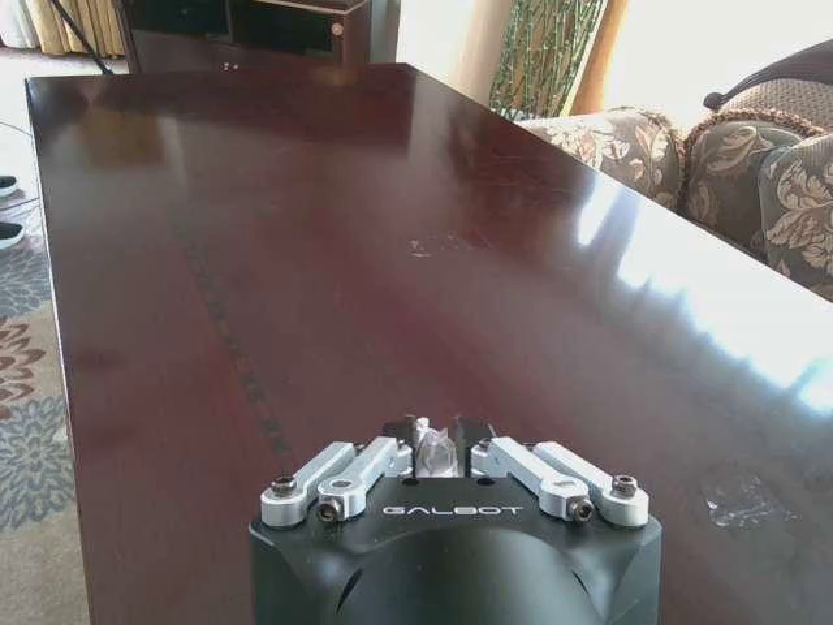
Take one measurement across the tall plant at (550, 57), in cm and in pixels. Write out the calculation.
True size ≈ 29.0 cm
Endpoints: (504, 44), (581, 66)
Size in pixels = sqrt((581 - 504)^2 + (66 - 44)^2) = 80 px
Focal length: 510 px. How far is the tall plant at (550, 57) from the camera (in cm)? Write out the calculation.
Distance = focal length * true size / size in pixels = 510 * 29.0 / 80 = 184.9 cm
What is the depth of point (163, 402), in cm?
22.3
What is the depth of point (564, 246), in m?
0.365
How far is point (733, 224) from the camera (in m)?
1.215
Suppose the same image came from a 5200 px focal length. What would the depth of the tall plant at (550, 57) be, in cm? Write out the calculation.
Distance = focal length * true size / size in pixels = 5200 * 29.0 / 80 = 1885.0 cm
